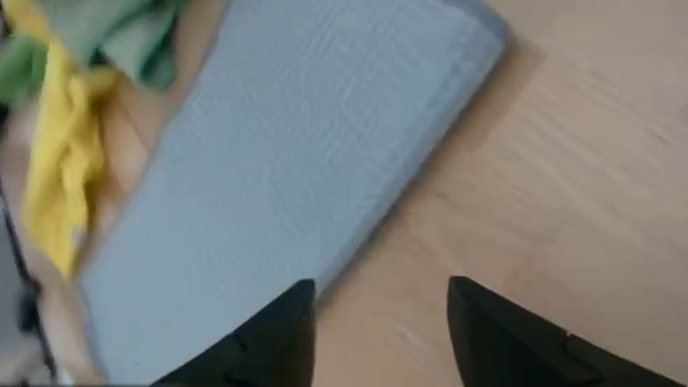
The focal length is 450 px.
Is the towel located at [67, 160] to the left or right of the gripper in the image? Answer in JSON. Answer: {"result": "left"}
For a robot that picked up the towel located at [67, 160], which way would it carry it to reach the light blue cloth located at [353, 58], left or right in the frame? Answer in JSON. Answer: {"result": "right"}
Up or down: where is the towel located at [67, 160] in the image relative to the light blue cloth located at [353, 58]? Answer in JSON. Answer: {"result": "down"}
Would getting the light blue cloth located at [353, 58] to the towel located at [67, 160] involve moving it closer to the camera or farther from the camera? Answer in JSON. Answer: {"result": "farther"}
